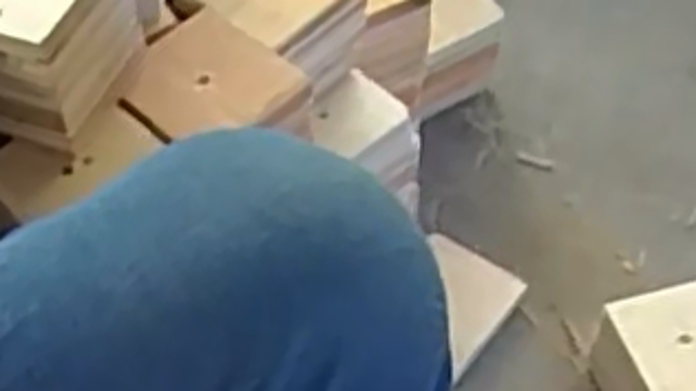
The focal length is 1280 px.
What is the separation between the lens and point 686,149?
1.16 meters

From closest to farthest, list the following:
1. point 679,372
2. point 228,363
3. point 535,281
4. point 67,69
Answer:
1. point 228,363
2. point 67,69
3. point 679,372
4. point 535,281

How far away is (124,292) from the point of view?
42.5cm

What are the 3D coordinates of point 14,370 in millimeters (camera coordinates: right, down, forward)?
(-109, 57, 413)

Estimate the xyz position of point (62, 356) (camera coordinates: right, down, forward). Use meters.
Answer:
(-0.093, 0.053, 0.415)

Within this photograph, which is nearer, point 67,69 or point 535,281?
point 67,69

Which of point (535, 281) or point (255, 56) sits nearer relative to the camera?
point (255, 56)

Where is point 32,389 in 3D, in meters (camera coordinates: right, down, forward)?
(-0.103, 0.064, 0.411)

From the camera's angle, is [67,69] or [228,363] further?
[67,69]

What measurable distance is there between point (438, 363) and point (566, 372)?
529mm

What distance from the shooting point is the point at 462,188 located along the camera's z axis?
1.10 meters

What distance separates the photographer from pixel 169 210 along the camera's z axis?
1.456ft

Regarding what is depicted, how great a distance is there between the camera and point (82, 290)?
0.43 metres

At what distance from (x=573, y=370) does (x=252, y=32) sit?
35.8 cm

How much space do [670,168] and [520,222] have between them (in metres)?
0.15

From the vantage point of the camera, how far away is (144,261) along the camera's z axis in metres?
0.43

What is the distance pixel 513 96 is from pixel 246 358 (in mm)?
818

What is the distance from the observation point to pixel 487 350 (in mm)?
1004

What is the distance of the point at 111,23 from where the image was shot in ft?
2.44

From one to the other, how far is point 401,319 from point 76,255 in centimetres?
11.4

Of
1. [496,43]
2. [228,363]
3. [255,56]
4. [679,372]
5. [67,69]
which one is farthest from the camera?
[496,43]

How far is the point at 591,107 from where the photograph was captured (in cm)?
121.1

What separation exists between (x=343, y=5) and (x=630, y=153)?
387mm
